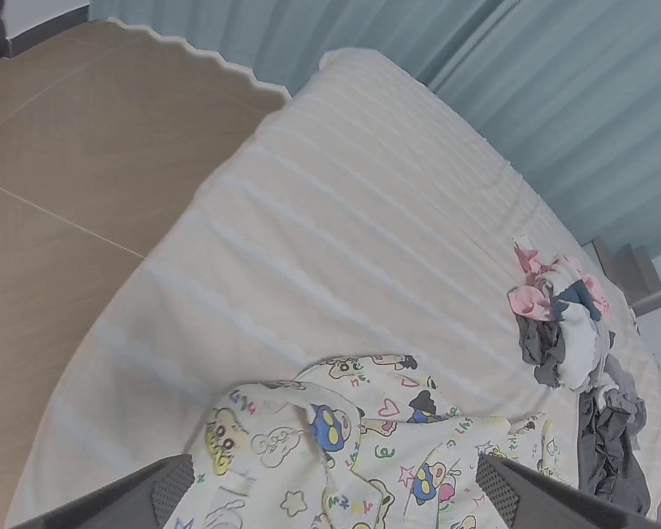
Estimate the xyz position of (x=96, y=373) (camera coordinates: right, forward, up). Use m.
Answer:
(-0.191, 0.195, -0.081)

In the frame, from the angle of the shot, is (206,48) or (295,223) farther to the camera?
(206,48)

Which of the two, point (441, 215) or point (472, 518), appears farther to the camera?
point (441, 215)

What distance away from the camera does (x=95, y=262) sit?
615 millimetres

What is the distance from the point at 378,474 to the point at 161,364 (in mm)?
221

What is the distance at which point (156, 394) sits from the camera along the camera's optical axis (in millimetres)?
207

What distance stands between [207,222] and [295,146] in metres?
0.21

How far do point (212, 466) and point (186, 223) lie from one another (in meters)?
0.24

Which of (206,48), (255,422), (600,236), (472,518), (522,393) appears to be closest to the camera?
(255,422)

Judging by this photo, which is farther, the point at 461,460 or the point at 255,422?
the point at 461,460

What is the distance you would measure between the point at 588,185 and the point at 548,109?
488 millimetres

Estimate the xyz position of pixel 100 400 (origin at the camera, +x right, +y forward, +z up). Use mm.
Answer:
(-183, 185, -100)

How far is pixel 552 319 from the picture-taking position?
0.51m

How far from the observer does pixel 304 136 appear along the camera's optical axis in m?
0.48

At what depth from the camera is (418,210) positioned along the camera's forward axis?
1.712 ft

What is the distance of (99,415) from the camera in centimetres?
17.8

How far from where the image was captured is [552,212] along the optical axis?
1068 millimetres

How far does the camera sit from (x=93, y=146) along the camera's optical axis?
0.77 m

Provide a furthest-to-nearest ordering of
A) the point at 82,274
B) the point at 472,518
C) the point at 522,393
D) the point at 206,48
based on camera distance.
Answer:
the point at 206,48 > the point at 82,274 > the point at 522,393 > the point at 472,518

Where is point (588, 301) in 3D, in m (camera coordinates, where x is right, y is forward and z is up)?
(0.562, 0.526, -0.059)

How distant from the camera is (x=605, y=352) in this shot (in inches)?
19.67

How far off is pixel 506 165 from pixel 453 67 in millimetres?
455

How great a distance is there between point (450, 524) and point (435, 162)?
0.68 m
